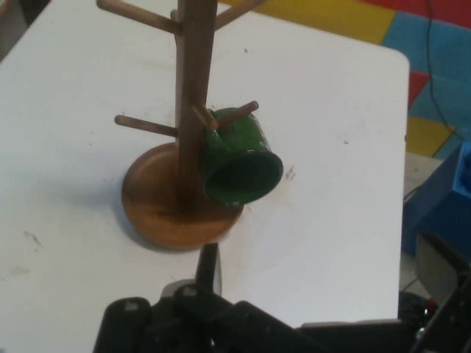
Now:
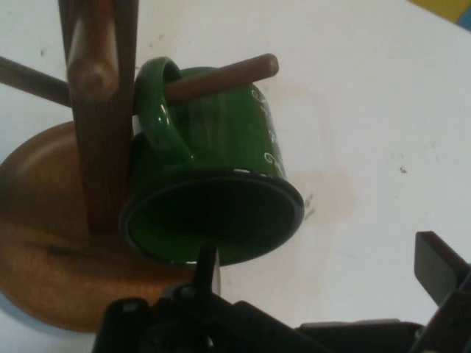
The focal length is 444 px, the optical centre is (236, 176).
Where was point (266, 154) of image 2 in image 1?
[260, 142]
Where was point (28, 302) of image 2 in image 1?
[156, 239]
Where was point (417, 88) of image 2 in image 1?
[350, 90]
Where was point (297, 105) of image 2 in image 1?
[276, 115]
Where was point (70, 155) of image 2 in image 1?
[157, 165]
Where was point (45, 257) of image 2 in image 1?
[158, 216]
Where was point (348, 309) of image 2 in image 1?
[322, 223]
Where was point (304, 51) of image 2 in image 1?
[275, 81]
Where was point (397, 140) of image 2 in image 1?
[340, 125]
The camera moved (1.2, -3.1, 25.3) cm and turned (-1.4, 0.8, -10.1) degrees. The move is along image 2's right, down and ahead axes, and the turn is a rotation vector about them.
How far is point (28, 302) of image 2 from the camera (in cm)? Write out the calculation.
Match in image 1: (156, 239)
Lens distortion: small
With the camera's turn undone = (156, 239) rotated by (1.4, -0.8, 10.1) degrees = (141, 213)
Disparity in x = 141 - 28 = 113 px
Pixels from centre = 141 - 236 = -95 px
Depth = (focal length · move right - pixels from centre · move ahead) / disparity = (444 · 1.2 - (-95) · 25.3) / 113 = (532.8 - (-2403.5)) / 113 = 2936.3 / 113 = 26.0 cm
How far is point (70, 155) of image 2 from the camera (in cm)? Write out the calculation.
Match in image 1: (157, 165)
Lens distortion: small
With the camera's turn undone = (157, 165) rotated by (1.4, -0.8, 10.1) degrees = (155, 140)
Disparity in x = 155 - 70 = 85 px
Pixels from centre = 155 - 236 = -81 px
Depth = (focal length · move right - pixels from centre · move ahead) / disparity = (444 · 1.2 - (-81) · 25.3) / 85 = (532.8 - (-2049.3)) / 85 = 2582.1 / 85 = 30.4 cm
